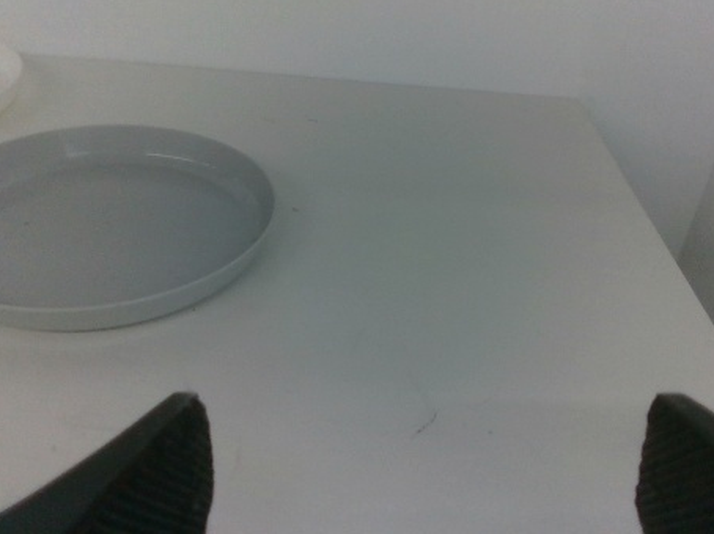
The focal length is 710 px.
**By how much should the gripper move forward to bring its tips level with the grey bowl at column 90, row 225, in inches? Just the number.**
11.0

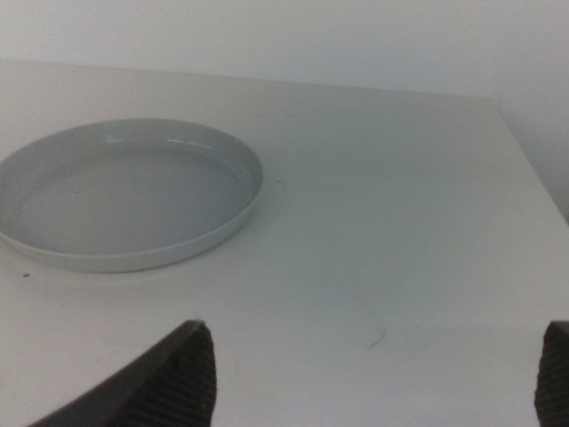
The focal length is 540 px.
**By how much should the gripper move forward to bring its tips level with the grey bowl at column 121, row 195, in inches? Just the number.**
11.0

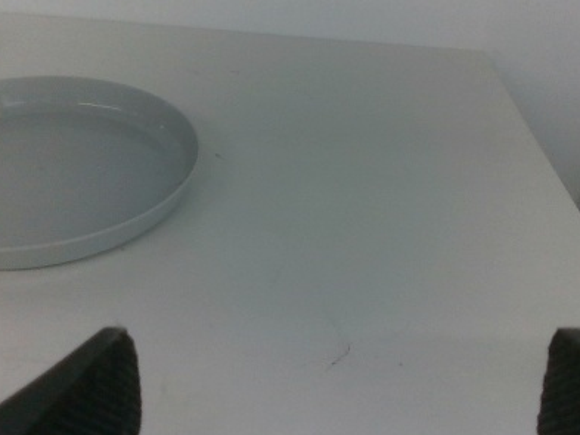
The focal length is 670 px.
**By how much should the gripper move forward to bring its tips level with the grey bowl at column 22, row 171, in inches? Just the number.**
10.9

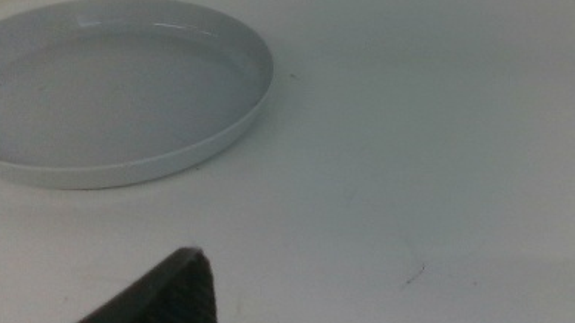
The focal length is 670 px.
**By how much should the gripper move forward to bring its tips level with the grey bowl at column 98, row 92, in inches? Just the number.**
10.9

